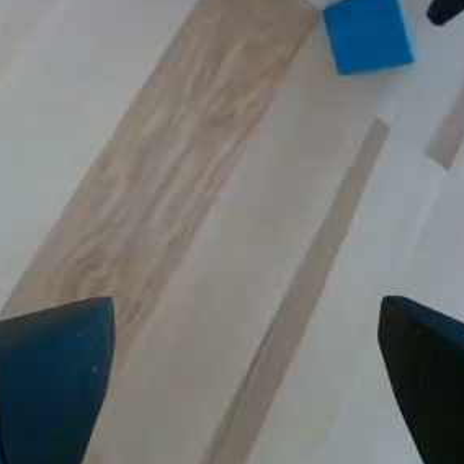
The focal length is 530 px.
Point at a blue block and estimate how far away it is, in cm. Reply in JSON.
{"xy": [366, 28], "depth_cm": 22.1}
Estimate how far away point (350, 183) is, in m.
0.229
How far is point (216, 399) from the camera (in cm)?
20.3
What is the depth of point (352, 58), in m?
0.227
